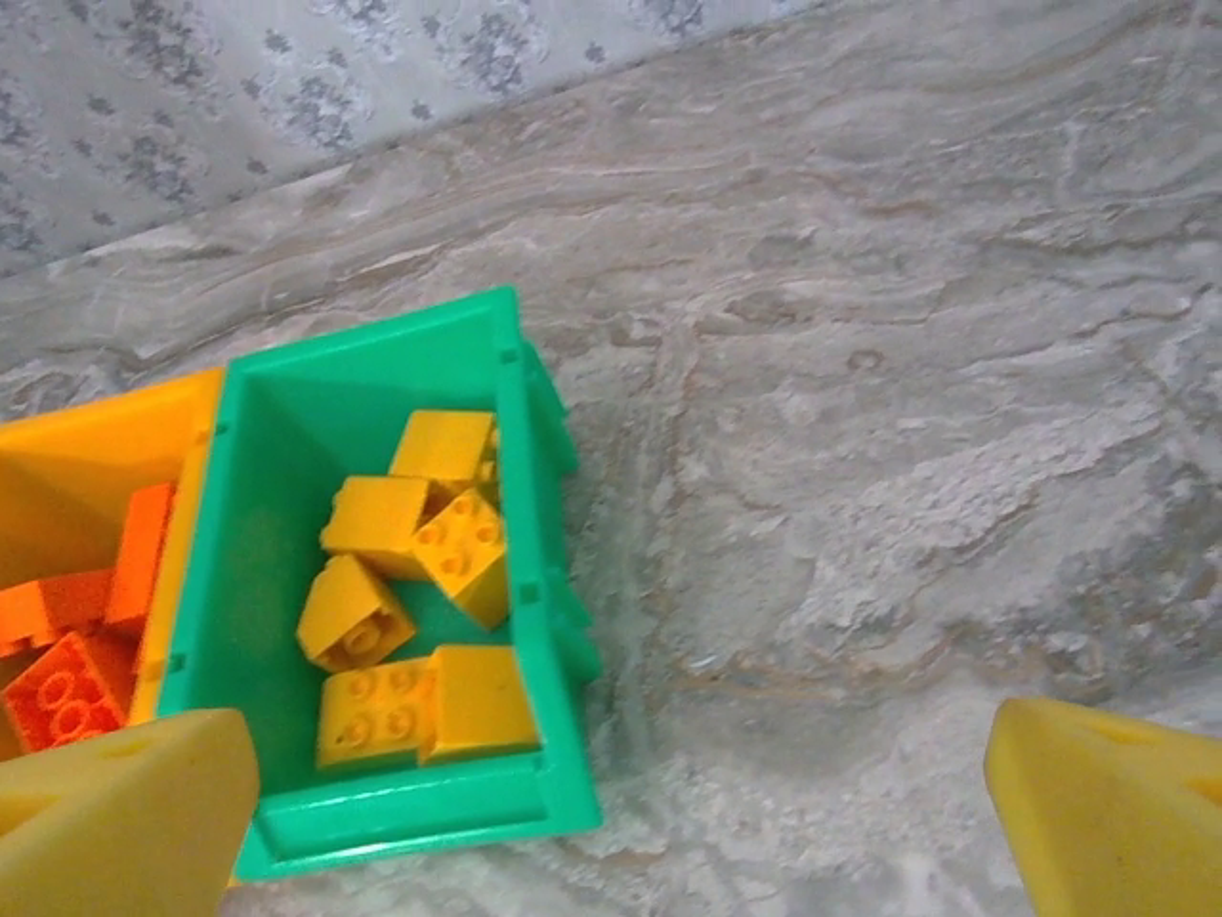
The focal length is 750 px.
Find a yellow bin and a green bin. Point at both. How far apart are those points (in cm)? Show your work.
Yellow bin: pixel (73, 463), depth: about 31.0 cm
Green bin: pixel (312, 415), depth: about 30.6 cm
Difference across the image: about 10.5 cm
Depth difference = 31.0 - 30.6 = 0.4 cm
Total distance = sqrt(difference across the image^2 + depth difference^2) = sqrt(10.5^2 + 0.4^2) = 10.5 cm
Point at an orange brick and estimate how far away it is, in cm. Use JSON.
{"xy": [149, 505], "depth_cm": 32.3}
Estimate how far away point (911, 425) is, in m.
0.295
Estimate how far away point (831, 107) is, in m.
0.403
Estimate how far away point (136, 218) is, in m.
0.503
